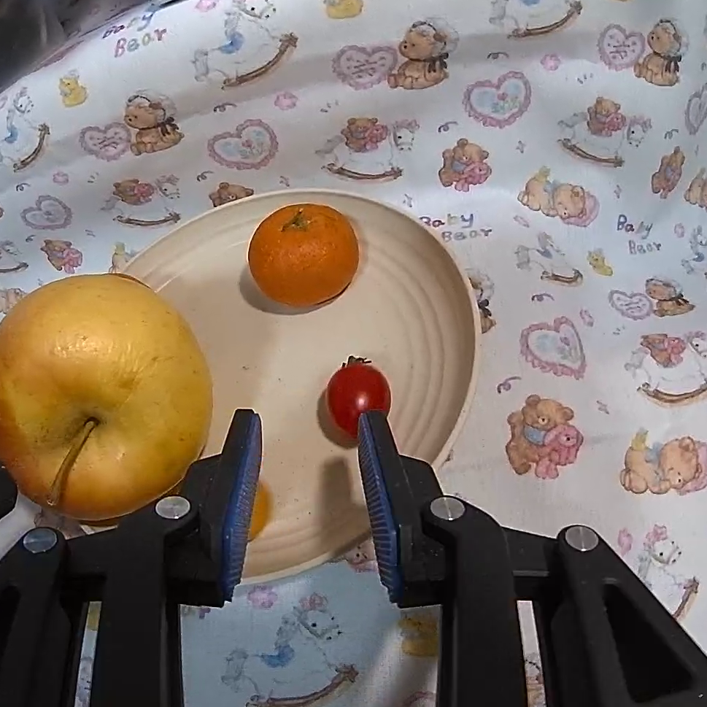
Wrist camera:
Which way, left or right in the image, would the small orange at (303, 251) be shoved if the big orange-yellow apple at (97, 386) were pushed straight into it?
Right
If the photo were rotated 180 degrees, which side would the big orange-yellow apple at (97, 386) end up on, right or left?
Right
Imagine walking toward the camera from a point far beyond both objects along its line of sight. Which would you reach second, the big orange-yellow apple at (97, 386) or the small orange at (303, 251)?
The big orange-yellow apple
